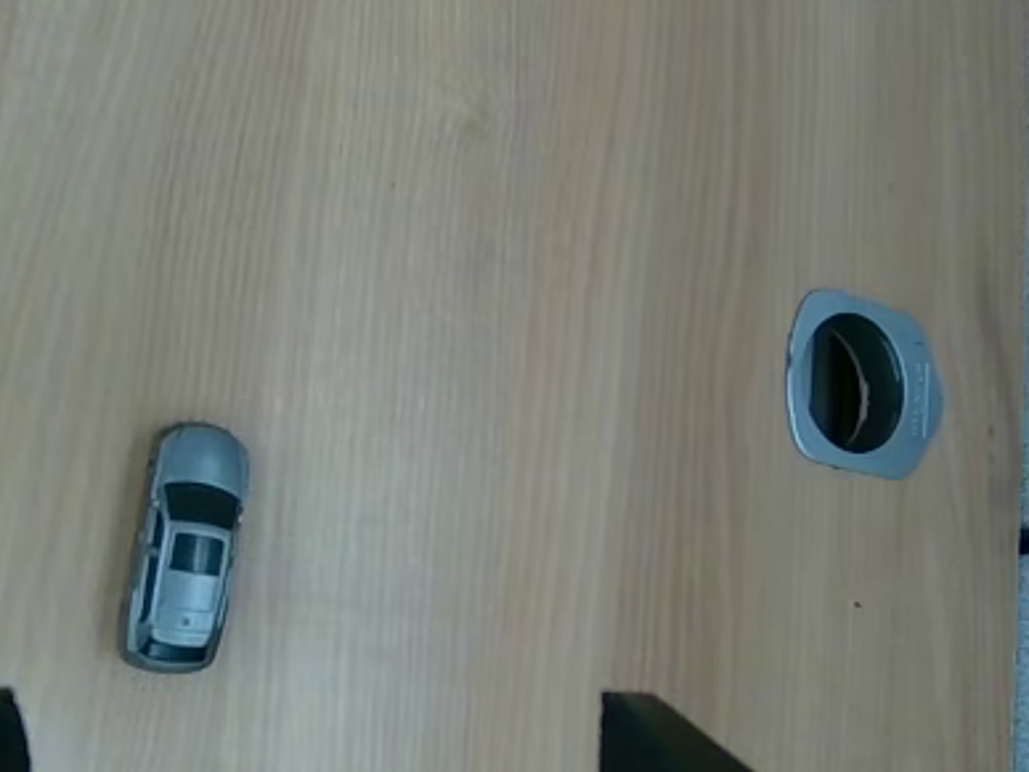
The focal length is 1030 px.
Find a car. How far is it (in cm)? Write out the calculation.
Pixel: (197, 476)
Endpoints: (165, 669), (207, 426)
Size in the image = sqrt((207 - 165)^2 + (669 - 426)^2) = 247 px
Physical size ≈ 6.7 cm
Depth = focal length * physical size / size in the image = 1030 * 6.7 / 247 = 27.9 cm
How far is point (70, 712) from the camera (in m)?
0.278
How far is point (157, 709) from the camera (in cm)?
28.8
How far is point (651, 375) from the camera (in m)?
0.368
